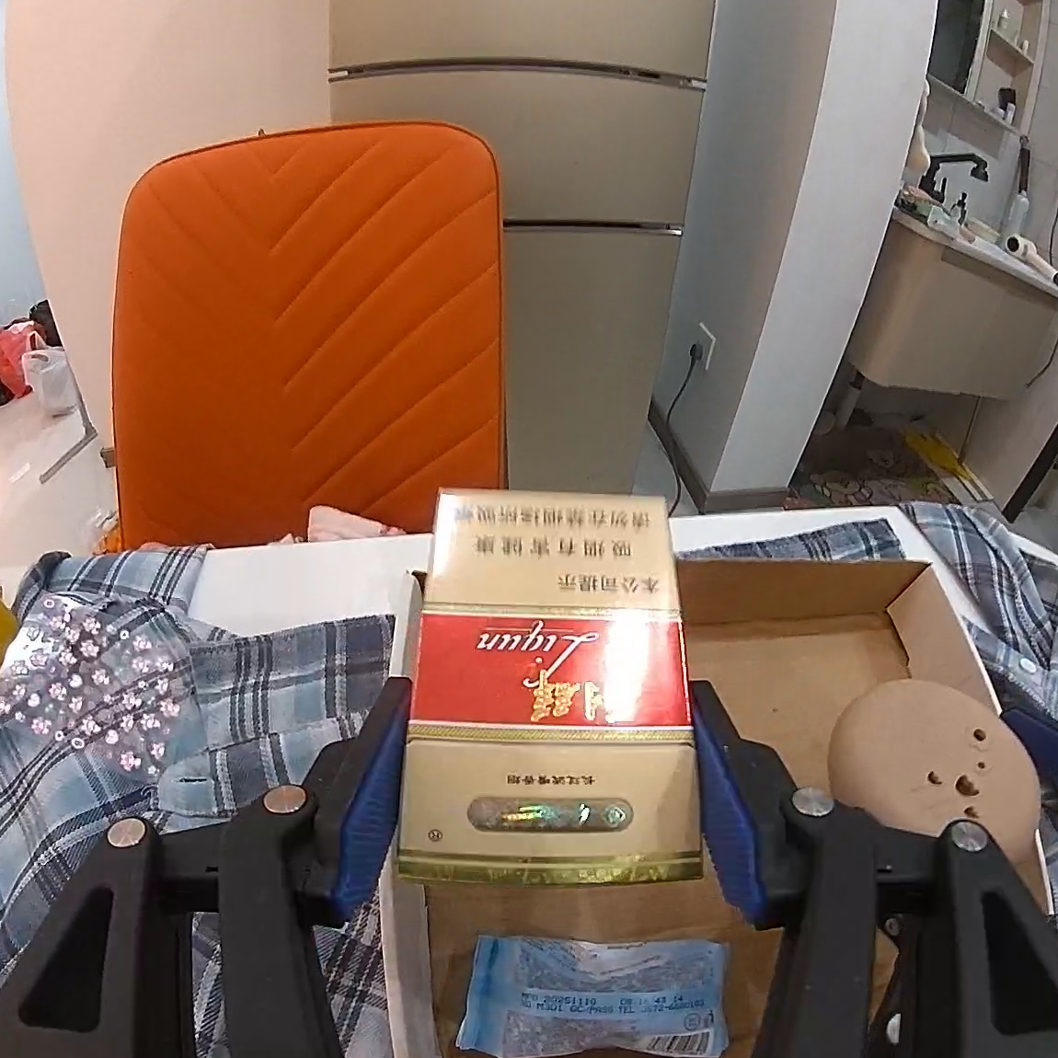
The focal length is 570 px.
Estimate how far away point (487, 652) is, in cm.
11.0
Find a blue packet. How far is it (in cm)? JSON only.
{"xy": [537, 995], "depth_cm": 12.1}
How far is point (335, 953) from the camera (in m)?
0.147
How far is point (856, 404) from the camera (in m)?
1.682
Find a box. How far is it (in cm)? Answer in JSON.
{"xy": [547, 767], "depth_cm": 9.8}
